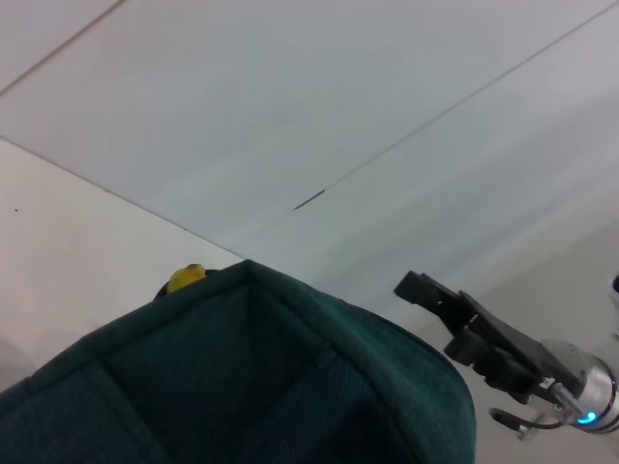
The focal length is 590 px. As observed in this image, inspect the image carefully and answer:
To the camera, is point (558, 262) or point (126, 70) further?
point (558, 262)

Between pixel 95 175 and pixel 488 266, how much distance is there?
3.455ft

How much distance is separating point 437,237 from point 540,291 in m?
0.663

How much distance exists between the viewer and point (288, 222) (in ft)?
2.439

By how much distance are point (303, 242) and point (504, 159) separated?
0.318m

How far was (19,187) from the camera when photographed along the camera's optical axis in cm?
42.3

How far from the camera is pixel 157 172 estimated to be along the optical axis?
54.4cm

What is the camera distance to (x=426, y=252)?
1.080 m

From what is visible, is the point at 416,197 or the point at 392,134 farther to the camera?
the point at 416,197

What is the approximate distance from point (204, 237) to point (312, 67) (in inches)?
10.25

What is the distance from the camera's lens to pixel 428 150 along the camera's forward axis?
28.90 inches

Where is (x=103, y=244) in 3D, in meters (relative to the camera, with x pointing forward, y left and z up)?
(0.484, 0.164, -0.008)

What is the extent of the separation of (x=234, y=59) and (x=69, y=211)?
0.576ft

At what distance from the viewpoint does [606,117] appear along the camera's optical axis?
0.885m

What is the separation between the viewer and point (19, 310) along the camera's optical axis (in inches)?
14.02

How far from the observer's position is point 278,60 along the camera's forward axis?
0.484 metres

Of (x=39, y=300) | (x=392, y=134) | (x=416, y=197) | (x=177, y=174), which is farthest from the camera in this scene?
(x=416, y=197)

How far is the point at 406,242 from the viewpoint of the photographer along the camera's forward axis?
986 millimetres

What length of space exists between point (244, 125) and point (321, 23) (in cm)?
11.7

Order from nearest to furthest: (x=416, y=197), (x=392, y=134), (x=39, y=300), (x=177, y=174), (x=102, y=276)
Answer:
(x=39, y=300) < (x=102, y=276) < (x=177, y=174) < (x=392, y=134) < (x=416, y=197)

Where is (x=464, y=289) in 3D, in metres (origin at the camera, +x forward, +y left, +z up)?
(1.463, -0.399, -0.137)

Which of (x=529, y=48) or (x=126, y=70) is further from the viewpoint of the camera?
(x=529, y=48)

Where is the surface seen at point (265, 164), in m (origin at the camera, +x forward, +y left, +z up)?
(0.607, 0.039, 0.072)
